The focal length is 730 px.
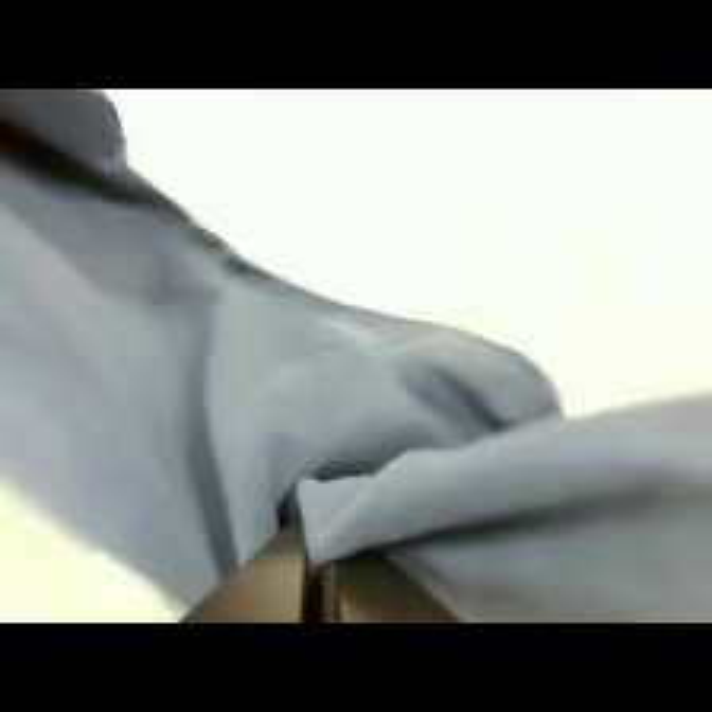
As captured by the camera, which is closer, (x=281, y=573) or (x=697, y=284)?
(x=281, y=573)

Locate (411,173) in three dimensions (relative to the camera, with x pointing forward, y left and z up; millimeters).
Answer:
(617, -87, 189)

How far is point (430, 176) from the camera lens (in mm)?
608

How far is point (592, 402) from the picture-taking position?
515mm

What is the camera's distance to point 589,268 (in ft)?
1.76

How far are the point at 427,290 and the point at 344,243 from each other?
0.09 meters

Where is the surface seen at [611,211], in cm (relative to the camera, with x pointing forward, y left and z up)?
(53.6, -22.2, 13.5)

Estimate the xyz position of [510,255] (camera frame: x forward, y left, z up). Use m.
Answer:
(0.566, -0.156, 0.109)

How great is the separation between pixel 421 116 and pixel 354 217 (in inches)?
4.00

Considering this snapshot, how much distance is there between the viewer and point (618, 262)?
52.8cm

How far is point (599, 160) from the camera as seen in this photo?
54.8cm

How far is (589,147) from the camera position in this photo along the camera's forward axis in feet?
1.81

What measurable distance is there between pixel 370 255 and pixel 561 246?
15.6 centimetres

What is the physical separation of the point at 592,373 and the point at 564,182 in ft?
0.50

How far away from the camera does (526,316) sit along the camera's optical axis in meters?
0.55

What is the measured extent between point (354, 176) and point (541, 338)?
0.739 ft

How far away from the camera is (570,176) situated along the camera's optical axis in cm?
55.6

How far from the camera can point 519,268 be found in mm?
561

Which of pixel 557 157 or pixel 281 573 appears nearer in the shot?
pixel 281 573
